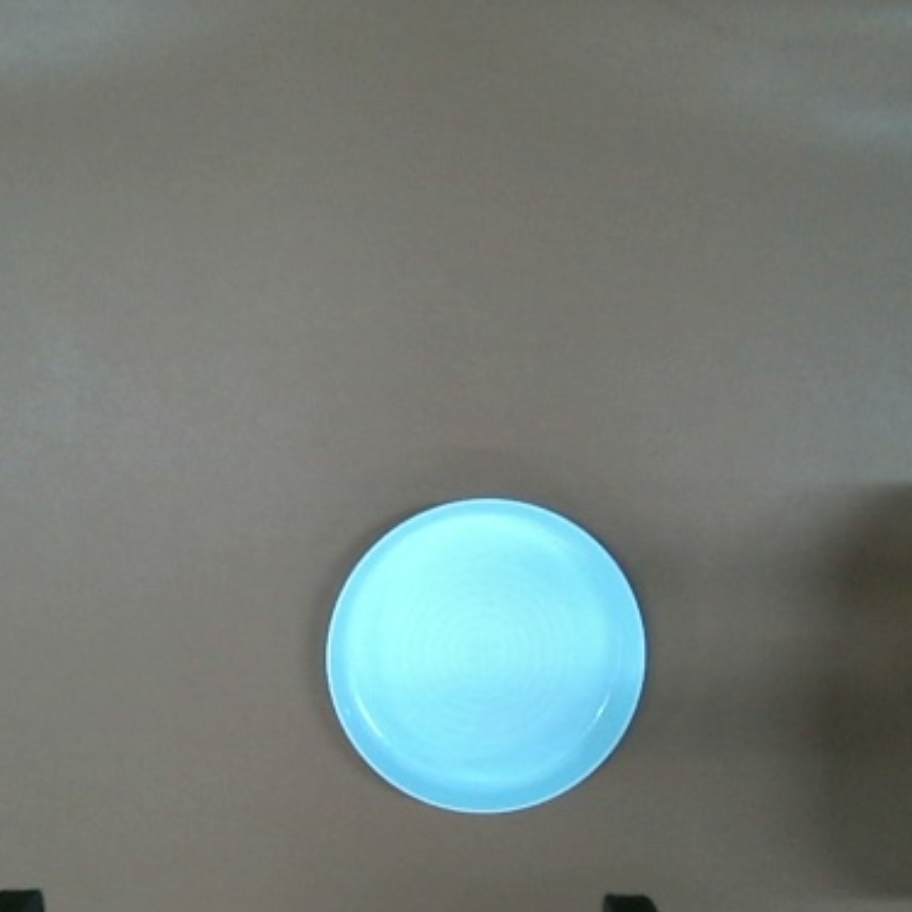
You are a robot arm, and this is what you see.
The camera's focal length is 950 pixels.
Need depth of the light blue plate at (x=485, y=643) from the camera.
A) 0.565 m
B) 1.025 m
A) 0.565 m

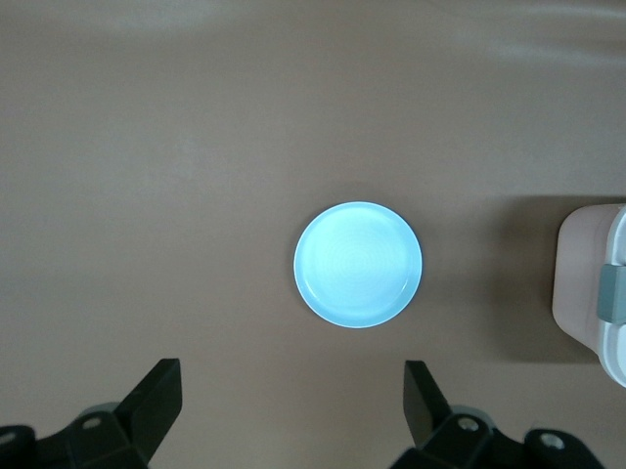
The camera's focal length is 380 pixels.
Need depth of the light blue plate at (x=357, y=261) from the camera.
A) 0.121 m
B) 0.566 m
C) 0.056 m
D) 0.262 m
B) 0.566 m

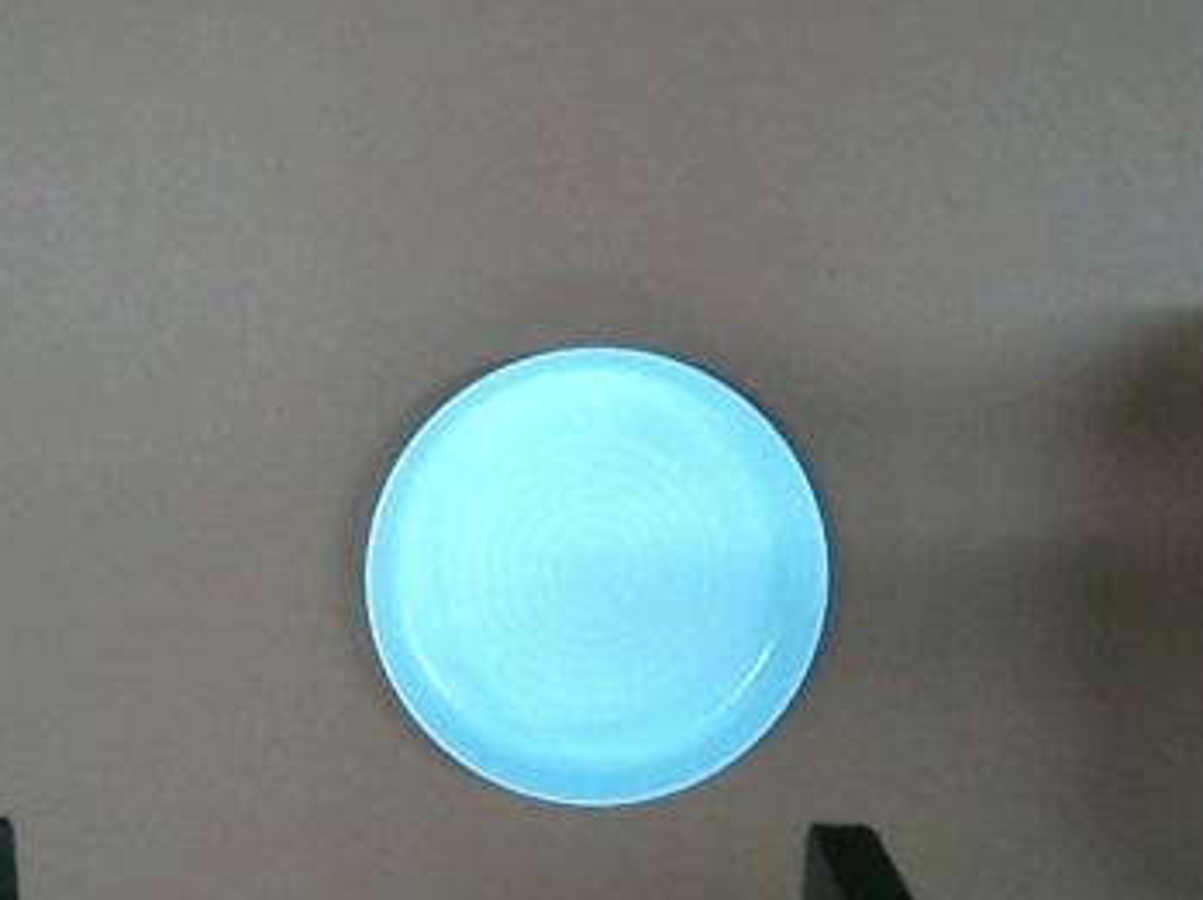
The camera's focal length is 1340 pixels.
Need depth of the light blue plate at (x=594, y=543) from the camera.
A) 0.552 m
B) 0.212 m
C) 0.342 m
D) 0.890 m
A) 0.552 m

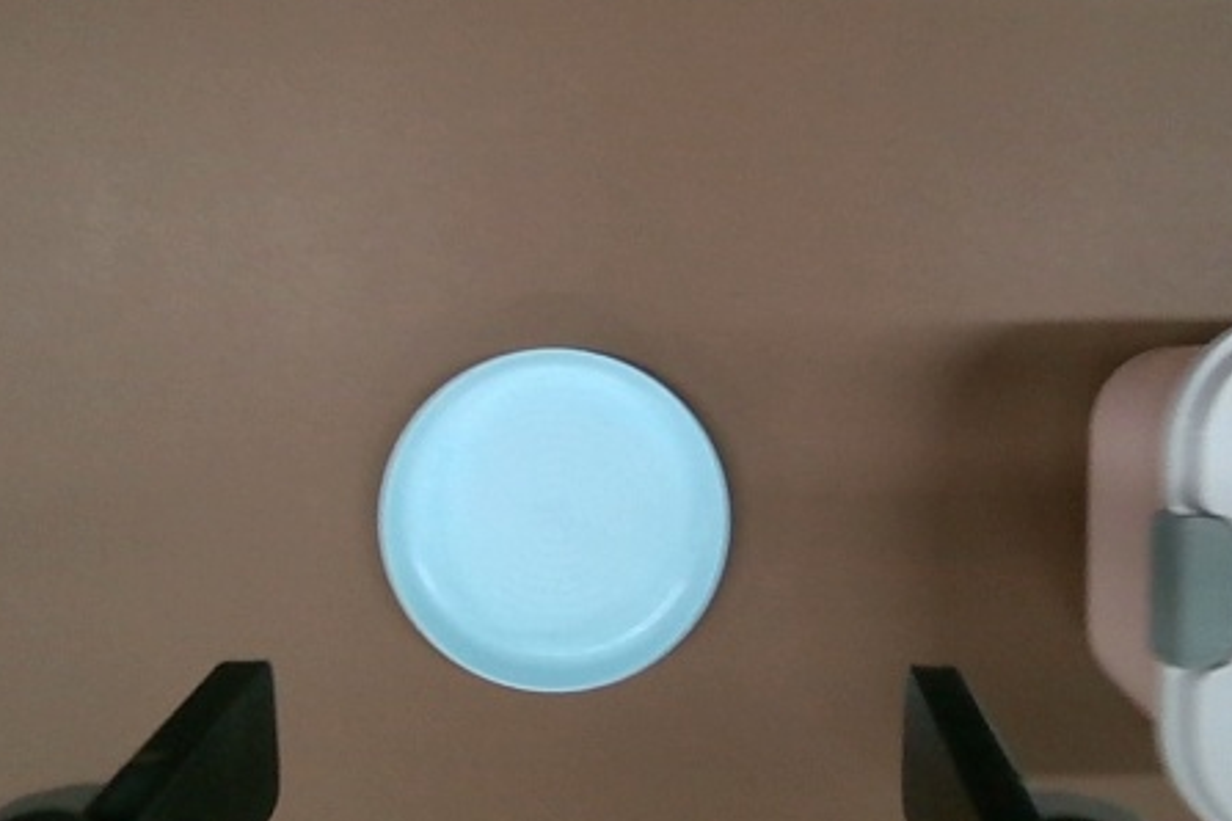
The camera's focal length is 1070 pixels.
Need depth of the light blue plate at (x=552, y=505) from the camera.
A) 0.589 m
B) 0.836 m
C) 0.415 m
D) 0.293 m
A) 0.589 m

